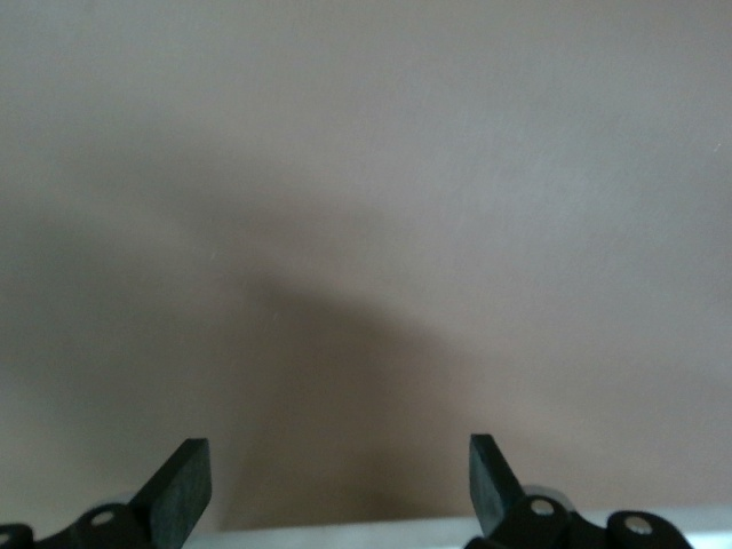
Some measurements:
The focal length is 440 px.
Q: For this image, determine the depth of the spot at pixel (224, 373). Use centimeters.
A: 35 cm
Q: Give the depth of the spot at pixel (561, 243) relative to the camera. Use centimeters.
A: 32 cm
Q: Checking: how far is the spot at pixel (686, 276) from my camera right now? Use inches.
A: 13 in
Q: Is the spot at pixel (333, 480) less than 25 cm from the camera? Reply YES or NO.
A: NO
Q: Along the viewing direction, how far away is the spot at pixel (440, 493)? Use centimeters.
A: 37 cm
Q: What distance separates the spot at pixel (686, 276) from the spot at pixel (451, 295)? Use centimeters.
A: 17 cm
